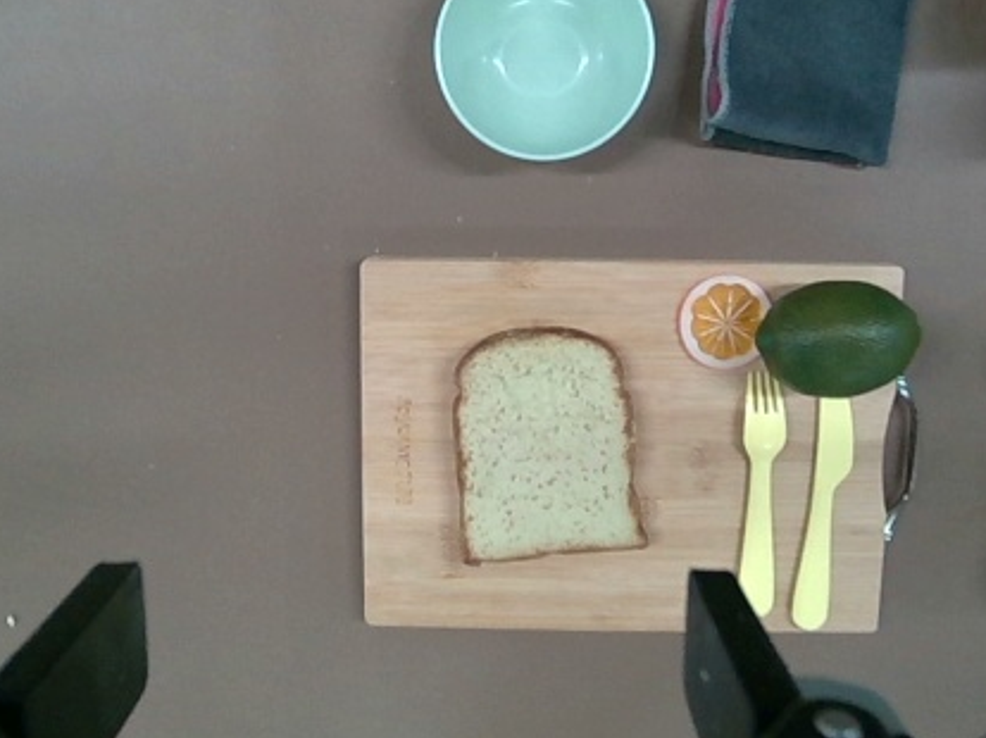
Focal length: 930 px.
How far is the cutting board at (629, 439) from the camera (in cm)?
60.1
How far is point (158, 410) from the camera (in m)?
0.593
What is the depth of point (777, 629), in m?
0.587
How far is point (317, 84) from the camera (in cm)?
56.4
